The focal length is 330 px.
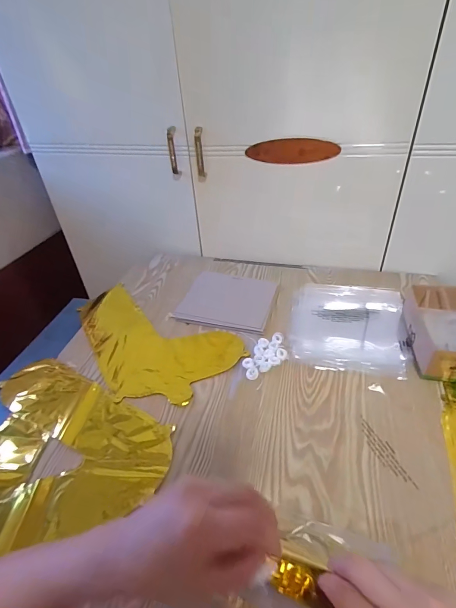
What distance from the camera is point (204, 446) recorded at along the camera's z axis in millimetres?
491

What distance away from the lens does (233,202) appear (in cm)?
85.7

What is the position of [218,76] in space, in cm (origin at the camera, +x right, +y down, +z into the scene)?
(-2.0, -46.3, 68.4)

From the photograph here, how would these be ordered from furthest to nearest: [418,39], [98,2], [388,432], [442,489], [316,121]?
[98,2], [316,121], [418,39], [388,432], [442,489]

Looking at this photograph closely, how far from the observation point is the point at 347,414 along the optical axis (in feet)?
1.705

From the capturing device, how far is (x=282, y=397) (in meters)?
0.550

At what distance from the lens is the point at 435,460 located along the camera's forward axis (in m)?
0.457

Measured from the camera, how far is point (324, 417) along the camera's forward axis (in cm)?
51.8

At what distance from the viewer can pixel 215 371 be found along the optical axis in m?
0.598

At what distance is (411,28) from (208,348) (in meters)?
0.672

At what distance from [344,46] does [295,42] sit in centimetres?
9.4

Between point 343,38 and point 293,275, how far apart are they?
0.479 metres

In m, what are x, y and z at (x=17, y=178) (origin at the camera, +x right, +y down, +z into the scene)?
(-0.695, -0.414, 1.109)

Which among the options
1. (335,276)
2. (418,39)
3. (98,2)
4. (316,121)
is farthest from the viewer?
(98,2)

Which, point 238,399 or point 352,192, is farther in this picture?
point 352,192

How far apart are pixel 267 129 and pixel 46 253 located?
77.8 cm

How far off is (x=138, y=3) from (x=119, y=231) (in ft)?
2.451

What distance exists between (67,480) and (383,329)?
1.979 ft

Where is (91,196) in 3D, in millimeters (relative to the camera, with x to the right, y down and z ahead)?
(-479, -375, 1172)

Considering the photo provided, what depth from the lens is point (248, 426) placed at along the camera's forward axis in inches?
20.27

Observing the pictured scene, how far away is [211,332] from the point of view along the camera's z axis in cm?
69.0

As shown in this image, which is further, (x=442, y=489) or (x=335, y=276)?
(x=335, y=276)
